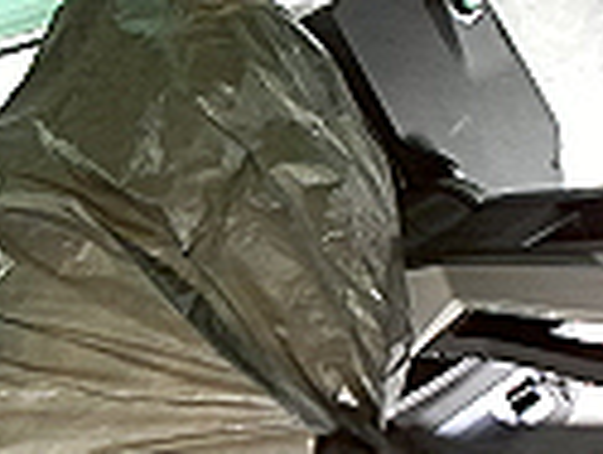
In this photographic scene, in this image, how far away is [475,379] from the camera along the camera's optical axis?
0.466 metres

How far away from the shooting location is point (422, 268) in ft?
0.925

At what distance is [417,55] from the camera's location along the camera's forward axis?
0.544 meters

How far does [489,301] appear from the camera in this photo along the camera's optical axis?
250 millimetres

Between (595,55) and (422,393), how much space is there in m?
1.137

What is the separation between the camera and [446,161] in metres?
0.477

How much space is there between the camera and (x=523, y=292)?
23.2cm

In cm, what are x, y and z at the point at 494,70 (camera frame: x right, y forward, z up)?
(24.5, 57.7, 20.1)

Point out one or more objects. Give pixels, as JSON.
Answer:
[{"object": "trash bag", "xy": [190, 219]}]

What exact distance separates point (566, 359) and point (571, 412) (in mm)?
346

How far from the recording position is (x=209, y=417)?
0.418 feet

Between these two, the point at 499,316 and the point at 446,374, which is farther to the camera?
the point at 446,374

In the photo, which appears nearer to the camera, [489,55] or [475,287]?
[475,287]

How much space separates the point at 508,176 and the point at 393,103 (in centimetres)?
17.0

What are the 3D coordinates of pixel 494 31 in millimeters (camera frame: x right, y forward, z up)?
(249, 587, 254)

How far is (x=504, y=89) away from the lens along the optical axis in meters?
0.577

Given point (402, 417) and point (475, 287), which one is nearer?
point (475, 287)

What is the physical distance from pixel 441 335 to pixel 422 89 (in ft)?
1.119
